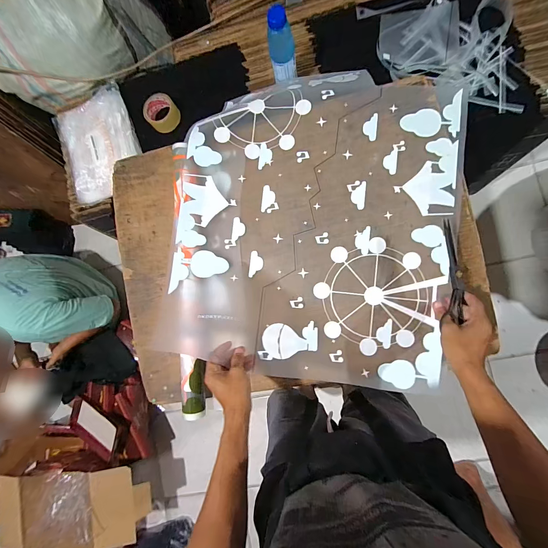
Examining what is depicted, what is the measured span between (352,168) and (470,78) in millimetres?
450

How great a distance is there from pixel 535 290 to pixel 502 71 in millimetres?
915

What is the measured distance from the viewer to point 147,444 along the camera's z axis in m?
1.358

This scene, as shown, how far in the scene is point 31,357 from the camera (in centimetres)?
131.0

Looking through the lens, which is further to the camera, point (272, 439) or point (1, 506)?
point (1, 506)

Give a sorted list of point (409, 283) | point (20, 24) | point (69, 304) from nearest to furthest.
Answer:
point (409, 283) < point (20, 24) < point (69, 304)

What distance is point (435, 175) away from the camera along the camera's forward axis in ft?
1.912

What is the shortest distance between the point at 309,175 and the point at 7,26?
94.7cm

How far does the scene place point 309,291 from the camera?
60.8 centimetres

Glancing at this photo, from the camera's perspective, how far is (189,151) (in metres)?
0.621

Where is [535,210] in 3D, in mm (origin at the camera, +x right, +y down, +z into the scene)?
(1133, -278, 1208)

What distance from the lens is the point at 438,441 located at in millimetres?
459

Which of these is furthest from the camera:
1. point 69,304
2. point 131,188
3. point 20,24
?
point 69,304

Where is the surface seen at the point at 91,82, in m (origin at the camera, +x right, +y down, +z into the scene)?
(-0.584, -0.611, 0.889)

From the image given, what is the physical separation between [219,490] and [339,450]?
18.0cm

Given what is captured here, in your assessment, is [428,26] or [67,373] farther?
[67,373]

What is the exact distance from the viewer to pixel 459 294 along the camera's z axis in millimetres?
499

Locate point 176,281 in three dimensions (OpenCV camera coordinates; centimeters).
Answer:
(-20.8, 1.6, 59.2)

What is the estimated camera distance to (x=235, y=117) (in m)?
0.641

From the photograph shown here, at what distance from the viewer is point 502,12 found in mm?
726

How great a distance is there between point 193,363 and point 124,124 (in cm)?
77.9

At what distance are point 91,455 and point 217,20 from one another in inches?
72.47

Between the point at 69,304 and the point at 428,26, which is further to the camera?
the point at 69,304
